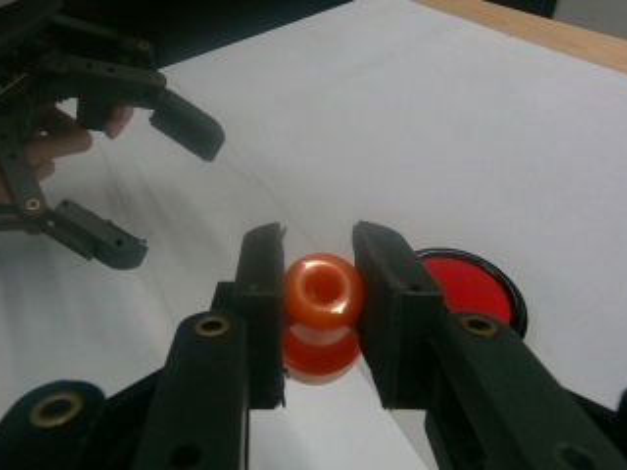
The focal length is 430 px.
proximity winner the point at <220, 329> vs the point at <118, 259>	The point at <220, 329>
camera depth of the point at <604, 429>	0.06 m
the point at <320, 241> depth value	0.26 m
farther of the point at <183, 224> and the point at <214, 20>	The point at <214, 20>
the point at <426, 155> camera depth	0.31 m
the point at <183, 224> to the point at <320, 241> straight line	0.09 m
